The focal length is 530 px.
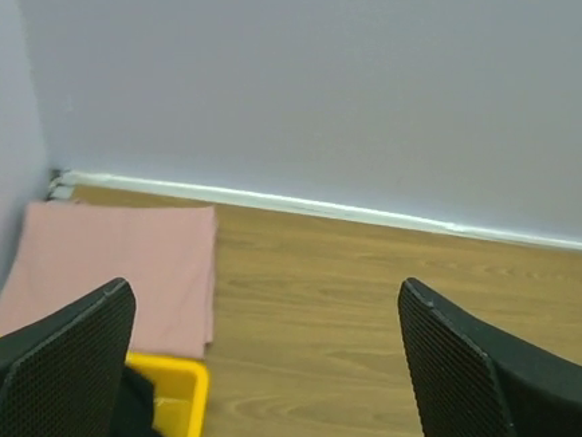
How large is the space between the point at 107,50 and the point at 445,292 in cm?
54.2

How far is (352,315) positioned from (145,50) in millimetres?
417

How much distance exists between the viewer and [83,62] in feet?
2.145

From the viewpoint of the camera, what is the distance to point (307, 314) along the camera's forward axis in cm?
65.5

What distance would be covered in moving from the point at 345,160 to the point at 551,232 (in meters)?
0.372

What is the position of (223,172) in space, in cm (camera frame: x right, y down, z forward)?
(-10.0, -6.8, 77.6)

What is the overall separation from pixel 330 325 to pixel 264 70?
12.88 inches

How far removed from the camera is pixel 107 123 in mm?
719

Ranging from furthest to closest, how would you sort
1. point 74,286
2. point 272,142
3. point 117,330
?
point 272,142 > point 74,286 > point 117,330

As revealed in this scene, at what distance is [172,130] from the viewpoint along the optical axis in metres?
0.725

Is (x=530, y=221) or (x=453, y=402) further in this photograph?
(x=530, y=221)

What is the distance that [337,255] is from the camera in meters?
0.736

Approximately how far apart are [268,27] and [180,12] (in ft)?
0.340

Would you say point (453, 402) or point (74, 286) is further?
point (74, 286)

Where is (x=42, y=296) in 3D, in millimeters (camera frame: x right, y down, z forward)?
(-290, 92, 605)

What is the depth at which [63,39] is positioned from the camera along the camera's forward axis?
0.632m

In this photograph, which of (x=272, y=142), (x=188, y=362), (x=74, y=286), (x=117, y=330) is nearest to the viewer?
(x=117, y=330)

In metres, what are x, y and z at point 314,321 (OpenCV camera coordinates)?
(0.029, 0.127, 0.650)

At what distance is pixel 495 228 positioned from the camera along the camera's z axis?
2.750ft

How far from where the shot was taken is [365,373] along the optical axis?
61.0 cm

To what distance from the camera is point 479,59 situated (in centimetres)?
64.1

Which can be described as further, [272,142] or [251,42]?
[272,142]

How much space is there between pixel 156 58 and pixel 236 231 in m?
0.250
